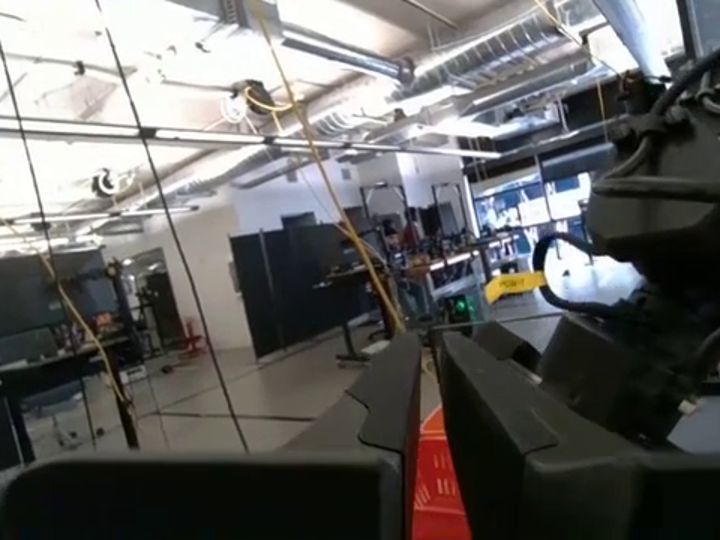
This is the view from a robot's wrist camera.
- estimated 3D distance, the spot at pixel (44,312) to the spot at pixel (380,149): 3.42 metres
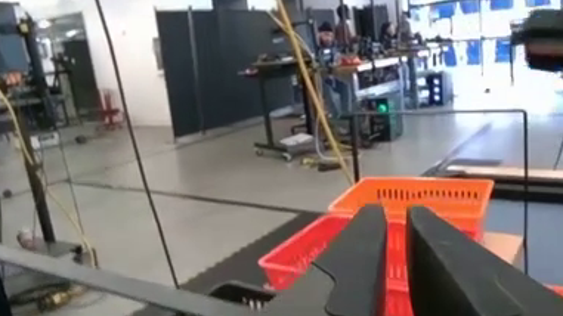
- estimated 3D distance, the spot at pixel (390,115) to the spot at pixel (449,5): 1.28 metres
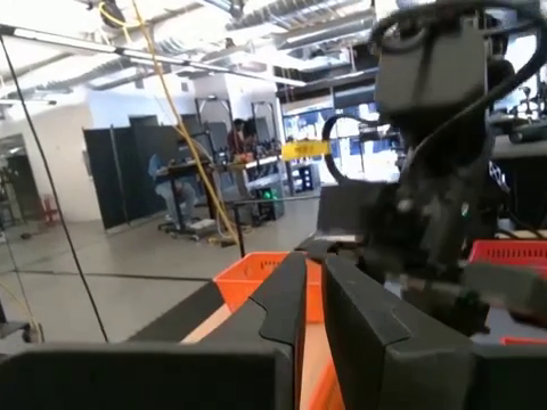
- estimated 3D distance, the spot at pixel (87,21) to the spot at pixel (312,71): 2.69 metres
